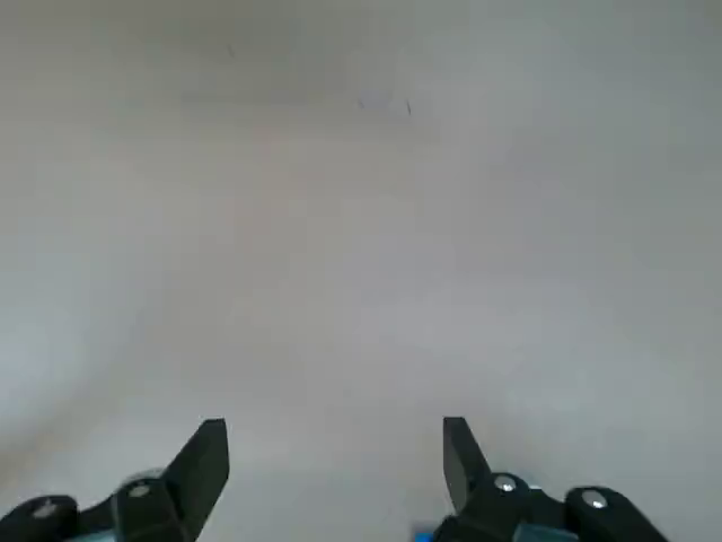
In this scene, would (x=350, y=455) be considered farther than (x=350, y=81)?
Yes

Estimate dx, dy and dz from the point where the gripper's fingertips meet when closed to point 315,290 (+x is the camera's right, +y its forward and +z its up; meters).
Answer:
(-0.022, 0.125, 0.043)

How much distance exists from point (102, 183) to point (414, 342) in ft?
0.729

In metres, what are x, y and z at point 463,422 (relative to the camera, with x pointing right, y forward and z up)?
(0.031, 0.134, -0.046)

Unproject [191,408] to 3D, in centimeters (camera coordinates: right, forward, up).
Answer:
(-11.8, 30.0, -9.3)

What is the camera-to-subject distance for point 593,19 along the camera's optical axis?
242 mm

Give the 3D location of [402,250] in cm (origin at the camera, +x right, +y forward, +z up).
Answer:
(2.5, 27.2, 1.4)

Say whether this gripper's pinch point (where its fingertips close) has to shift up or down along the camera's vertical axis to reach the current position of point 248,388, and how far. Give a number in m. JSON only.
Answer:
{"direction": "down", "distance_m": 0.024}

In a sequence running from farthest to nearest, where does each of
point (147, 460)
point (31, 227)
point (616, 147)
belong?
point (147, 460) > point (31, 227) > point (616, 147)

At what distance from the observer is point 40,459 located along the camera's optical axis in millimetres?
314

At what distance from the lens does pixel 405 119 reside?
257mm

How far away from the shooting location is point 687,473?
11.46 inches

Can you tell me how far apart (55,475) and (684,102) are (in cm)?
48.0

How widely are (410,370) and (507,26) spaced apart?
0.214 m

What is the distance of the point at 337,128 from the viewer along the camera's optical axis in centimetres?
26.0

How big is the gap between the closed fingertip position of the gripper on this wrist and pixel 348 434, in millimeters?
153

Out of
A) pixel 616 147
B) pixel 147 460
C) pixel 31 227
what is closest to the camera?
pixel 616 147

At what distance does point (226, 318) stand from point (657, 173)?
0.280 metres

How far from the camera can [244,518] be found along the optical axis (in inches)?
12.38

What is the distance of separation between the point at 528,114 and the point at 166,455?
0.329m

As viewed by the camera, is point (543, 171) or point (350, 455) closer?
point (543, 171)

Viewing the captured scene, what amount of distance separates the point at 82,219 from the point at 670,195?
0.363 metres

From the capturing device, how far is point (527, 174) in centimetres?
26.0

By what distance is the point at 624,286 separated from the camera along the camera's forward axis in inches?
10.63

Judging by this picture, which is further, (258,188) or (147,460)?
(147,460)

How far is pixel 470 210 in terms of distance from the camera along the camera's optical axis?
0.266 meters

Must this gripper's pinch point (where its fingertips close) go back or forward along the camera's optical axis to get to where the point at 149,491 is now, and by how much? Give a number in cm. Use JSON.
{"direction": "back", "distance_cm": 5.6}
